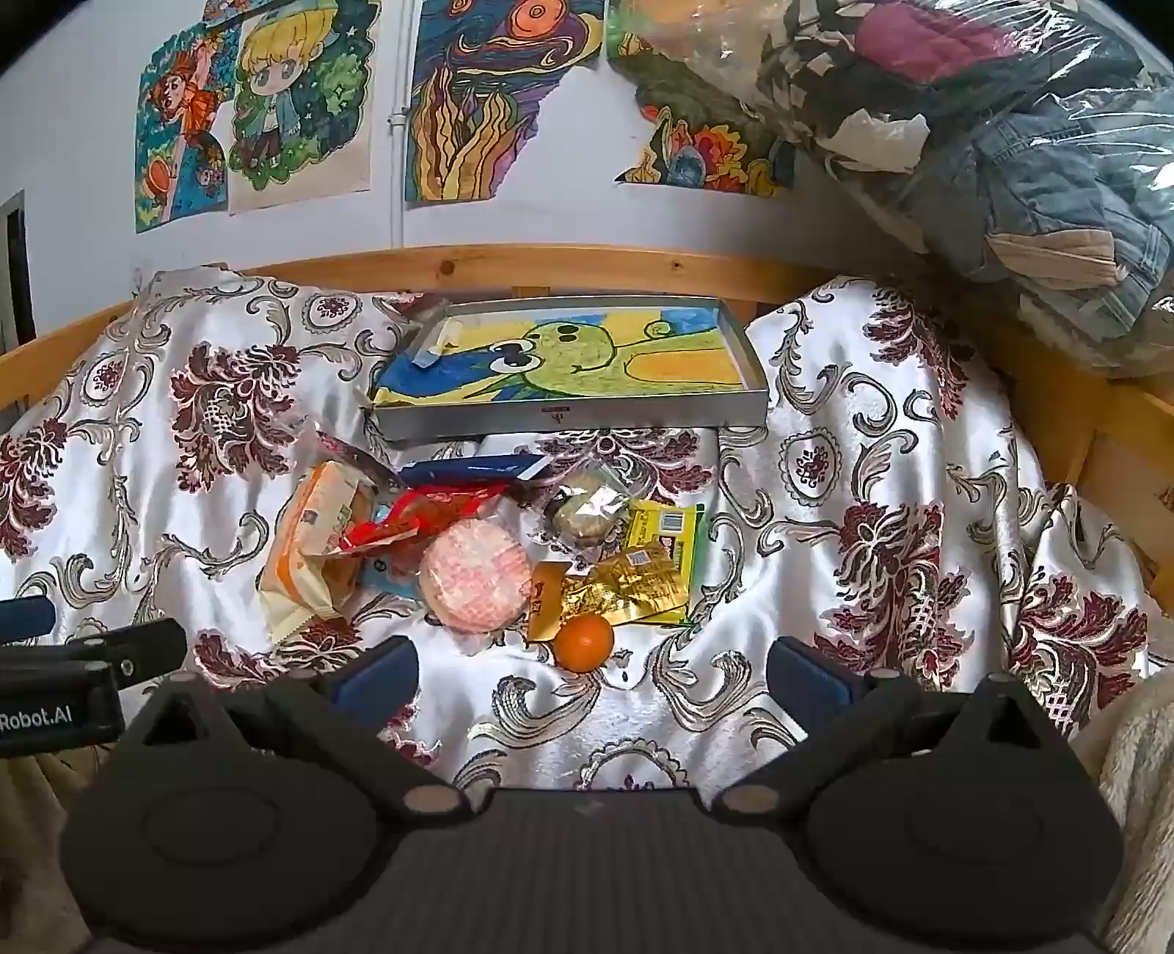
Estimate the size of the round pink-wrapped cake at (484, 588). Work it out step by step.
Real size ≈ 7.2 cm
Endpoints: (441, 534), (511, 621)
Size in the image = √((511 - 441)² + (621 - 534)²) = 112 px
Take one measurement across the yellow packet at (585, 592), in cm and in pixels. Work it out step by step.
Real size ≈ 9.9 cm
Endpoints: (531, 605), (677, 572)
Size in the image = √((677 - 531)² + (605 - 572)²) = 150 px
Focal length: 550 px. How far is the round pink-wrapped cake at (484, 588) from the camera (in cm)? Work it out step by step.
Distance = focal length · real size / size in the image = 550 · 7.2 / 112 = 35.4 cm
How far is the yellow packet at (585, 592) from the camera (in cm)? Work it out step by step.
Distance = focal length · real size / size in the image = 550 · 9.9 / 150 = 36.3 cm
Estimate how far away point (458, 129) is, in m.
0.581
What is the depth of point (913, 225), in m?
0.417
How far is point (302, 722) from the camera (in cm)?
6.8
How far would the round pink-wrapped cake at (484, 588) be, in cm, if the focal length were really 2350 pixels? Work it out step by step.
Distance = focal length · real size / size in the image = 2350 · 7.2 / 112 = 151.1 cm
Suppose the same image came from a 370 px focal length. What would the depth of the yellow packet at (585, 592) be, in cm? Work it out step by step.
Distance = focal length · real size / size in the image = 370 · 9.9 / 150 = 24.4 cm
